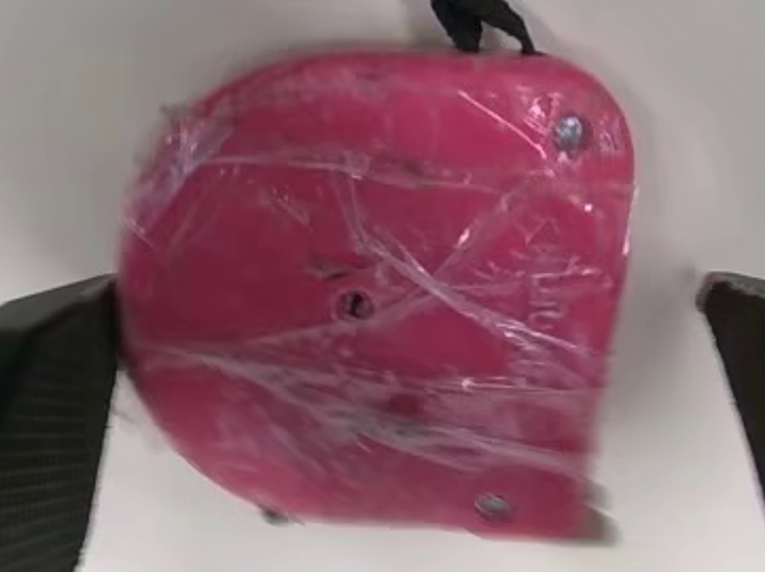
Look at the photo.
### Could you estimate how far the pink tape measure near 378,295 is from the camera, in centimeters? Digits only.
8.6

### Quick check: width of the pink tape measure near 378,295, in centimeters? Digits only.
5.4

